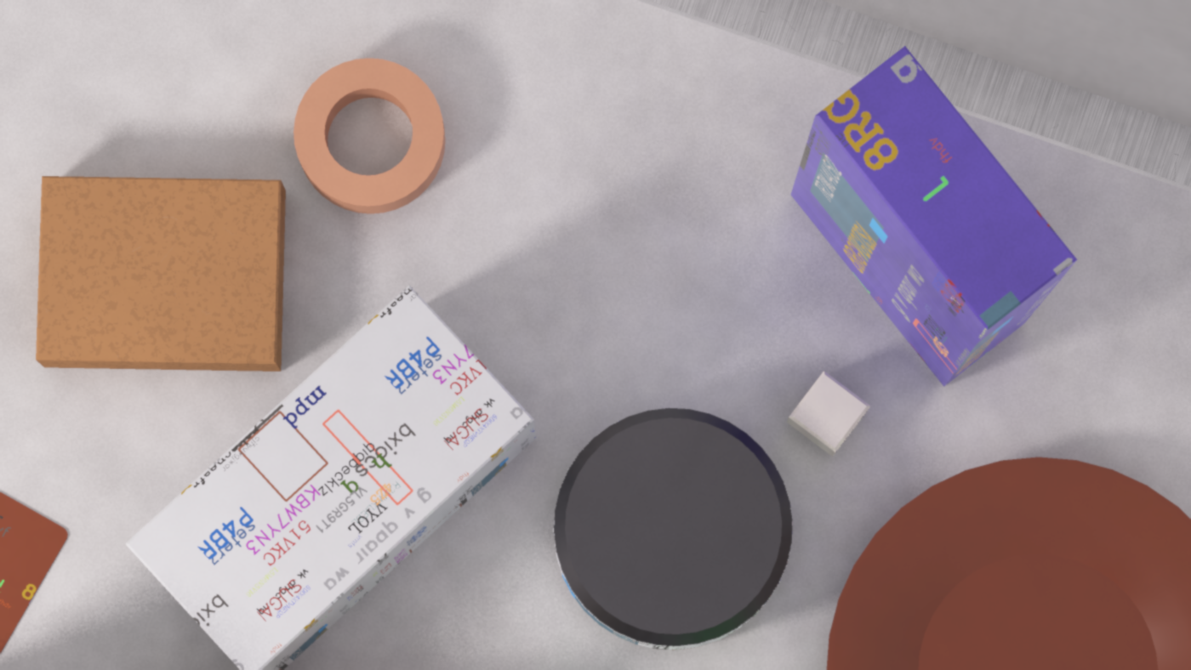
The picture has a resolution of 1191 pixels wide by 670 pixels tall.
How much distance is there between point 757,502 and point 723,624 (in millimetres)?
45

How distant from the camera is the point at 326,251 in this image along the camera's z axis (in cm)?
155.9

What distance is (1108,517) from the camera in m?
1.535

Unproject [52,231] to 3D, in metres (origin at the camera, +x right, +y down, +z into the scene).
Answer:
(-0.195, -0.037, 1.534)

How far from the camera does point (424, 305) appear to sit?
1.489m

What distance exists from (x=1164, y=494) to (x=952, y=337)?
0.450 ft

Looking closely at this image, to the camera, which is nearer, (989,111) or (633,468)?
(633,468)

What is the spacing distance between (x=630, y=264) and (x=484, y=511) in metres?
0.105

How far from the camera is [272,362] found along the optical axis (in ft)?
5.015

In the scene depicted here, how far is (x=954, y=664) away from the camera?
1538 millimetres

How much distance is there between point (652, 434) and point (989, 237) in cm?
18.1

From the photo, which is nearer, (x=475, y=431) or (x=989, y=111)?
(x=475, y=431)

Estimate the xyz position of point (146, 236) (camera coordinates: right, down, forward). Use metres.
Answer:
(-0.161, -0.035, 1.534)

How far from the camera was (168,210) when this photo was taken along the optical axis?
1535mm

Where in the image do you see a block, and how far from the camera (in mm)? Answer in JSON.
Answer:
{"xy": [828, 413], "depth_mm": 1533}

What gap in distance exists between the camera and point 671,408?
152.1cm

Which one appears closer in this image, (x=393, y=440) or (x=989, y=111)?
(x=393, y=440)

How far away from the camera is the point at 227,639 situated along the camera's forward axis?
1.475 metres
